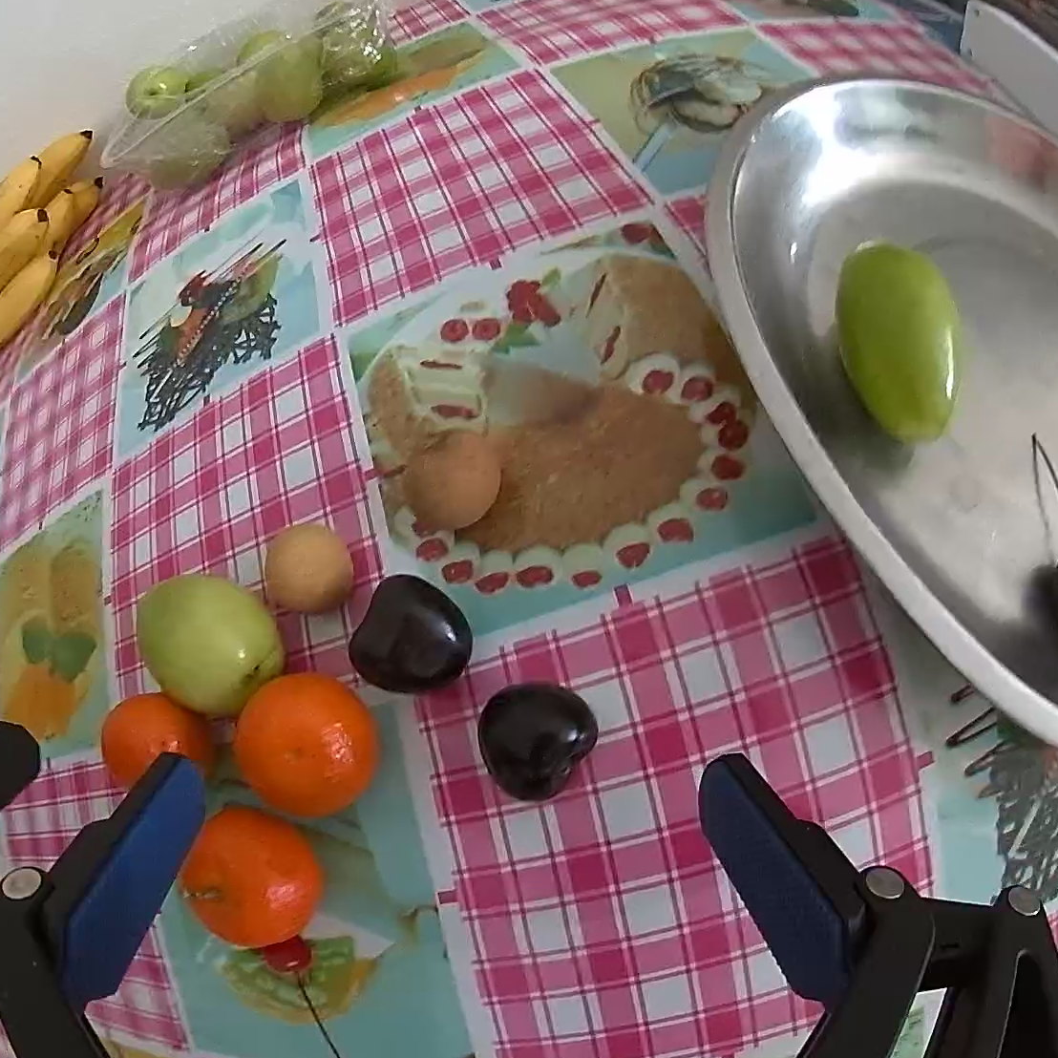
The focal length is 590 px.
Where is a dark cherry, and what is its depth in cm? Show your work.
Location: (538, 733)
Edge pixels: (497, 782), (567, 688)
Size in the image = sqrt((567 - 497)^2 + (782 - 688)^2) = 117 px
Real size ≈ 2.6 cm
Depth = focal length * real size / size in the image = 590 * 2.6 / 117 = 13.1 cm
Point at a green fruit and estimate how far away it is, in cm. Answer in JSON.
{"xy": [209, 643], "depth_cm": 14.6}
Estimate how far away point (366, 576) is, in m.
0.170
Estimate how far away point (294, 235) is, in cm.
21.9
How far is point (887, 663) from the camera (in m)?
0.112
